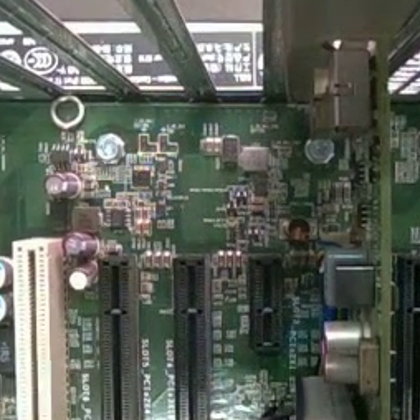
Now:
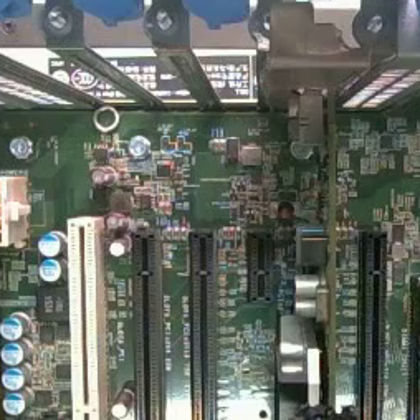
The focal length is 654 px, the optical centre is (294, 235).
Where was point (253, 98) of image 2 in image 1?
[258, 85]
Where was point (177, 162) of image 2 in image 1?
[159, 168]
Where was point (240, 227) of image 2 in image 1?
[240, 251]
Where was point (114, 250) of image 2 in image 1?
[76, 281]
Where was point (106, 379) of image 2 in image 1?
out of view
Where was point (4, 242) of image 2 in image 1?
out of view
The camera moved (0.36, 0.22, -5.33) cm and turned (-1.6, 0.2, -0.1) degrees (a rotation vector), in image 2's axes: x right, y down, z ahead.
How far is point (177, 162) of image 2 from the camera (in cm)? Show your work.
Match in image 1: (159, 168)
Lens distortion: small
With the camera's turn undone = (159, 168) rotated by (1.6, -0.2, 0.1) degrees = (156, 149)
Shift in x = 156 - 177 = -21 px
Pixels from centre = 156 - 294 = -138 px
Depth = (focal length * move right - pixels from centre * move ahead) / shift = (654 * 0.36 - (-138) * (-5.33)) / (-21) = (235.44 - 735.54) / (-21) = -500.1 / (-21) = 23.8 cm
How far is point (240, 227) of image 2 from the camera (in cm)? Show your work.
Match in image 1: (240, 251)
Lens distortion: small
With the camera's turn undone = (240, 251) rotated by (1.6, -0.2, 0.1) degrees = (238, 233)
Shift in y = 233 - 227 = 6 px, too small to triangulate
Depth by eye ≈ 23.7 cm
